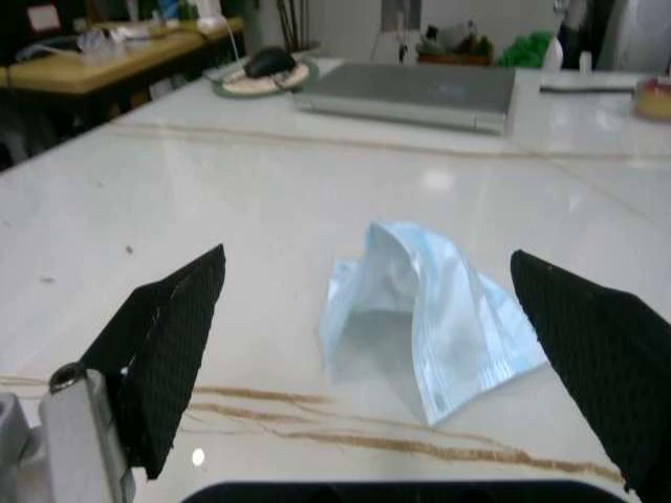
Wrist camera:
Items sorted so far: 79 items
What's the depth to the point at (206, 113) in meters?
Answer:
0.568 m.
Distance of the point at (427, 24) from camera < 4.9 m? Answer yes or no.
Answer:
yes
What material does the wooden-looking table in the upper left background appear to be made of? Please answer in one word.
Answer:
Wood
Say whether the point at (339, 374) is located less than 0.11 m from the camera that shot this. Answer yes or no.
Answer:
no
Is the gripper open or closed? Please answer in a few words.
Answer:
The gripper is open.
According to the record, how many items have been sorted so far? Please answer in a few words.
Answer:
79 items
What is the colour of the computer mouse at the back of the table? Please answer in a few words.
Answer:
It is black.
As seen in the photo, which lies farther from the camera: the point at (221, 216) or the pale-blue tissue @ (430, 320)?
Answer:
The point at (221, 216) sits farther back.
